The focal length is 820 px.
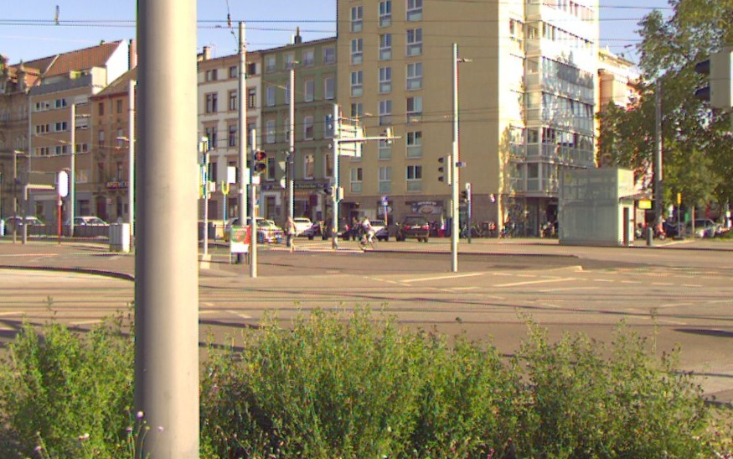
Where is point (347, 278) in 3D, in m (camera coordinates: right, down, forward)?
(-0.47, 1.06, 19.04)

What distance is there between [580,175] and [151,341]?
41.8 m

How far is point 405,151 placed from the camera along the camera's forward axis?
68.7 metres

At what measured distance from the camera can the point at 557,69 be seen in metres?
70.4

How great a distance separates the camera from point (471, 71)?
6510 centimetres

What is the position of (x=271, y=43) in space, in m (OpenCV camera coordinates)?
(-9.05, -16.86, 76.67)

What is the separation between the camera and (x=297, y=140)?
75.5 metres

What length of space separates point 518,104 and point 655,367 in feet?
199

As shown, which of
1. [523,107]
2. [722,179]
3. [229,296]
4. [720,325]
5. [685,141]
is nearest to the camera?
[720,325]

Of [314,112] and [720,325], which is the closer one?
[720,325]

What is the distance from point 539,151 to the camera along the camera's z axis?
67498 millimetres

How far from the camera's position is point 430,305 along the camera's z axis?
13.7 meters

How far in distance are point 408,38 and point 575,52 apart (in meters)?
15.4

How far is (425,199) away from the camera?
222ft

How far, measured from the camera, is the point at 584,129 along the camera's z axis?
75.3m

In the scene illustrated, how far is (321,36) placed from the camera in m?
73.8

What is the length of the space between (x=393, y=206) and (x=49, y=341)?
60790 mm

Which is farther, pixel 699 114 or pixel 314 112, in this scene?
pixel 314 112

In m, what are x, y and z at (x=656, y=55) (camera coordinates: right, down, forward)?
(22.69, -13.23, 67.46)

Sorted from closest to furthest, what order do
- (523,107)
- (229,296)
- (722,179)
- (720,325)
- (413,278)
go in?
(720,325) → (229,296) → (413,278) → (523,107) → (722,179)

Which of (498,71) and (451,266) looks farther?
(498,71)

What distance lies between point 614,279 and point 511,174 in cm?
4786

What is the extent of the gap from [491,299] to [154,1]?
12.0 meters
